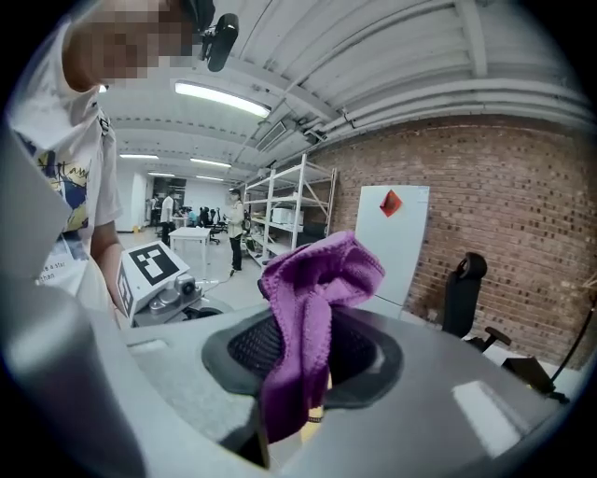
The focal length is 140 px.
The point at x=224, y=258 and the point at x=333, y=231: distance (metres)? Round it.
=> 2.58 m
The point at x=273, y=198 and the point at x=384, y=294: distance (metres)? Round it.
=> 2.01 m
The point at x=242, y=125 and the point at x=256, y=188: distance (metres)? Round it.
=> 1.60 m
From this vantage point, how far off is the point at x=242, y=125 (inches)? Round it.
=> 87 in
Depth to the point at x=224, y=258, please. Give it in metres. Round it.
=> 3.05 m
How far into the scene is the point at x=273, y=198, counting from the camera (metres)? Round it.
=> 2.23 m
